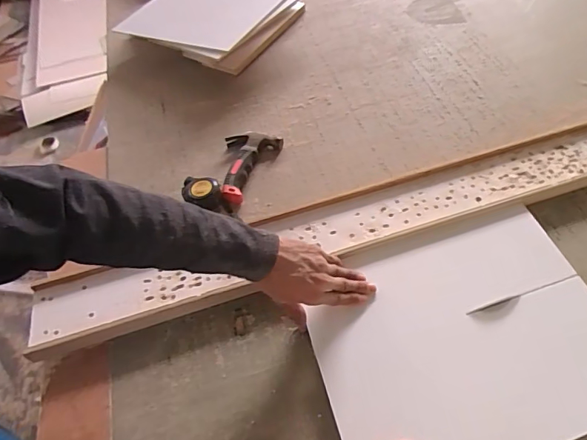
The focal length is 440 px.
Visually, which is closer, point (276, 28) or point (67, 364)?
point (67, 364)

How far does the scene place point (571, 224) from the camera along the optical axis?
67.5cm

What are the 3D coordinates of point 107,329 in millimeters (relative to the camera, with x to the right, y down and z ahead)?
(-253, 147, 649)

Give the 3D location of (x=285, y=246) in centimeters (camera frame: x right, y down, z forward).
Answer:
(-0.9, 3.2, 57.9)

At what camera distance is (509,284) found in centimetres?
61.3

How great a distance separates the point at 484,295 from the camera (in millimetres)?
612

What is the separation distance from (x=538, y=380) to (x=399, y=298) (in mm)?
197

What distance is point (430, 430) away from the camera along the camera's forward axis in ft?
1.756

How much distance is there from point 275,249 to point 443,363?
265 millimetres

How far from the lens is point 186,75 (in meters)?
1.001

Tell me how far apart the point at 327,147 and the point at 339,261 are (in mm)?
276

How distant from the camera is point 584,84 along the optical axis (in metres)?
0.839

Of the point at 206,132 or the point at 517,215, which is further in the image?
the point at 206,132

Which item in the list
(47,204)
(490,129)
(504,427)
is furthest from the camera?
(490,129)

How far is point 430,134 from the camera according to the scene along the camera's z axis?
821mm

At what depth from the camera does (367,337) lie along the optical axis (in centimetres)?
60.8

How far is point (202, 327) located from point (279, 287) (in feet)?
0.491

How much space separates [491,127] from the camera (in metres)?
0.816

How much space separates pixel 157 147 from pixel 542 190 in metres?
0.700

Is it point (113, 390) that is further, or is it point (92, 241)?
point (113, 390)

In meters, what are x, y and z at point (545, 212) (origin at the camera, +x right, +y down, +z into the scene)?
(0.407, -0.013, 0.684)

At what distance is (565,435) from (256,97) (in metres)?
0.769

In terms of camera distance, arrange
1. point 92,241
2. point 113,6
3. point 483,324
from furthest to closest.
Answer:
point 113,6 → point 483,324 → point 92,241
